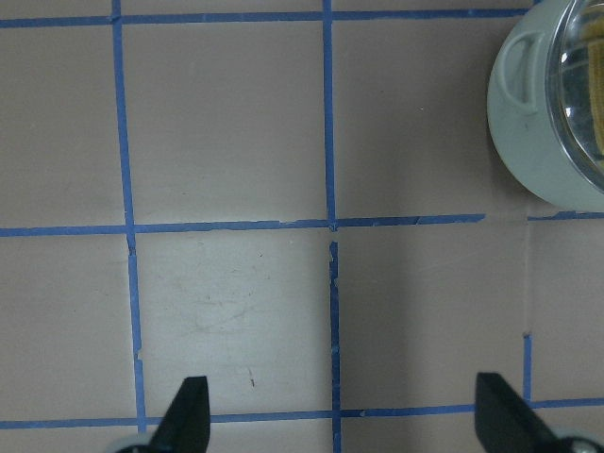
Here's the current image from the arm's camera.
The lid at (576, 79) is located 0.36 metres from the end effector's fingertips.
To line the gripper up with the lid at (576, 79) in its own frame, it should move 0.22 metres to the right and 0.16 metres up.
